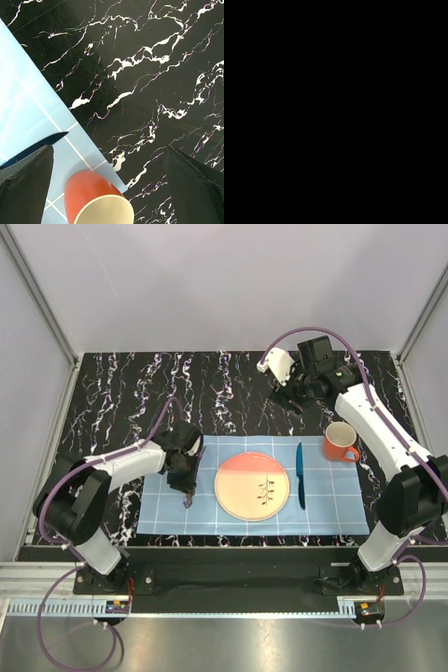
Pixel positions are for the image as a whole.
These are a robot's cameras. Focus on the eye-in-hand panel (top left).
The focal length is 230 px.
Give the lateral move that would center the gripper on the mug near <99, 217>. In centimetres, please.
Looks like 1.4 centimetres to the left.
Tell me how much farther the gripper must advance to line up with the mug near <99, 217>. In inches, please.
Estimated 0.9 inches.
